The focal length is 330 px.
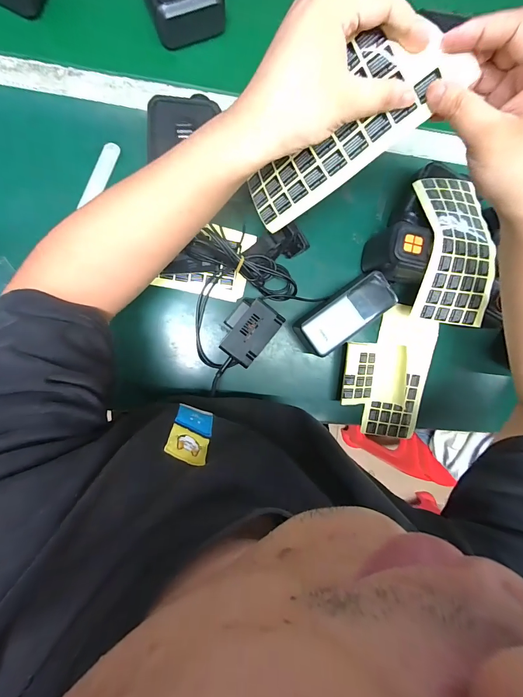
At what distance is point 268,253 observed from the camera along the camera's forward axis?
0.427 meters

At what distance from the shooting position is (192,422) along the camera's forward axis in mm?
308

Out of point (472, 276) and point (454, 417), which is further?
point (454, 417)

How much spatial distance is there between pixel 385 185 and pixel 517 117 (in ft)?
0.840

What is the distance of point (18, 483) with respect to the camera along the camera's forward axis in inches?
6.81

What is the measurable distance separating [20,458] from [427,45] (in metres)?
0.375

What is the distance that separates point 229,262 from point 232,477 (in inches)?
10.26

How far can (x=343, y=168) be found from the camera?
28.0 centimetres

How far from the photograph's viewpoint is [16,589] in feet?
0.462

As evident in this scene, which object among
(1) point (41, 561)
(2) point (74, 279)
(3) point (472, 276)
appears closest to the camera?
(1) point (41, 561)

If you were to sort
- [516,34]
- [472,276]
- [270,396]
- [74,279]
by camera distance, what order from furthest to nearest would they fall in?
[270,396] → [472,276] → [74,279] → [516,34]

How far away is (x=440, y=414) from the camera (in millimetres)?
685

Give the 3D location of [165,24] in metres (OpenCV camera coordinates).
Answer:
(-0.116, -0.392, 0.395)

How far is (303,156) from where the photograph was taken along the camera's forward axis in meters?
0.285

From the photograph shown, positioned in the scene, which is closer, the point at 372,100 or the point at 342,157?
the point at 372,100

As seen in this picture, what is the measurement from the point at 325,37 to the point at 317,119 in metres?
0.042

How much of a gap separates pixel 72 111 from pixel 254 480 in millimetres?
514

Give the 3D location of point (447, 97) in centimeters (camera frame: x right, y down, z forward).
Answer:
(13.1, -17.6, 22.9)

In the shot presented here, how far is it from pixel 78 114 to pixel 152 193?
306 millimetres

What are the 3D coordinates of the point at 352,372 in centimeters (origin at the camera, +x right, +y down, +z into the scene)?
(12.7, 3.3, 45.5)

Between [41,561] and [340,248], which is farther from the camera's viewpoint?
[340,248]

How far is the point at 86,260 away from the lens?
27.2cm

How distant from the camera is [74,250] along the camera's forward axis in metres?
0.270
